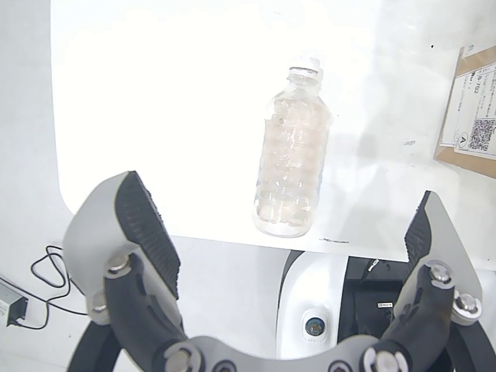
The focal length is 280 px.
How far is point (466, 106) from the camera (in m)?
0.266
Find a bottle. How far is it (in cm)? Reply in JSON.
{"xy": [296, 119], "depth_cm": 26.3}
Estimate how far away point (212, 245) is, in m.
1.036
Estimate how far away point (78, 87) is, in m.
0.319
